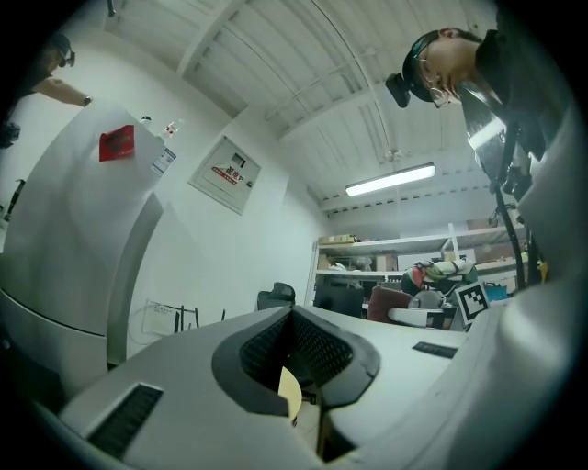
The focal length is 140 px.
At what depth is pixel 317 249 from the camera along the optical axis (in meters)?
2.293

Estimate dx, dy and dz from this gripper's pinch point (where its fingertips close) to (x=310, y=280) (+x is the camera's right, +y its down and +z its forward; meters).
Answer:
(0.273, 0.651, 2.014)

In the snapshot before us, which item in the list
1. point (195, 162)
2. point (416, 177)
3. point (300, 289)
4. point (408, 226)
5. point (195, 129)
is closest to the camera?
point (195, 162)

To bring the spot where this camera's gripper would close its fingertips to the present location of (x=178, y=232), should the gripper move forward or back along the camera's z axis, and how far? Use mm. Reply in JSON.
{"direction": "forward", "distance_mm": 612}

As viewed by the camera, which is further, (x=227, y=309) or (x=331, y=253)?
(x=331, y=253)

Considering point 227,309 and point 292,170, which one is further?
point 292,170

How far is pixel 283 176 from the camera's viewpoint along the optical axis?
156.6 cm

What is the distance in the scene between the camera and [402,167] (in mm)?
1644

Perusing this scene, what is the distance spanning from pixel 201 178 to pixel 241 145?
1.791 ft

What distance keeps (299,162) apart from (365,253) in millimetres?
1867

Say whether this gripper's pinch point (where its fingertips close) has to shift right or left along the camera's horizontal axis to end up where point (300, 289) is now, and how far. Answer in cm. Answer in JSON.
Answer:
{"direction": "right", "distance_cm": 10.5}

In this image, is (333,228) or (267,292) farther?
(333,228)

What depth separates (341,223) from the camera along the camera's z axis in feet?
9.511

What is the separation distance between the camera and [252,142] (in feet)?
4.016

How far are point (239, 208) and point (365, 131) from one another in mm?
1733

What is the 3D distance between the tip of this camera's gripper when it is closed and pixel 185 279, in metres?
0.949

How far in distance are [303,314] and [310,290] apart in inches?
83.52

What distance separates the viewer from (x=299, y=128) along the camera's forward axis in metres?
1.367

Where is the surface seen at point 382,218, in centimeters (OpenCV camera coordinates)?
(172.4, -33.3, 239.1)

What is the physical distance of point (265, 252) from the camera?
1260mm

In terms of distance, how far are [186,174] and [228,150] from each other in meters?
0.443

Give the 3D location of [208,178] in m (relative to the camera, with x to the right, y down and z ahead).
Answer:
(-0.630, -0.428, 0.887)

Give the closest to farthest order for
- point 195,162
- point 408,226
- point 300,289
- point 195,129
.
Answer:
point 195,162
point 195,129
point 300,289
point 408,226

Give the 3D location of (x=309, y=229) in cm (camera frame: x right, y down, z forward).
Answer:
(26.8, -10.5, 232.1)

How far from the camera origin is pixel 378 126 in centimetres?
124.4

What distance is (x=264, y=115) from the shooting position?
53.98 inches

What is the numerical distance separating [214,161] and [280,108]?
1.107 metres
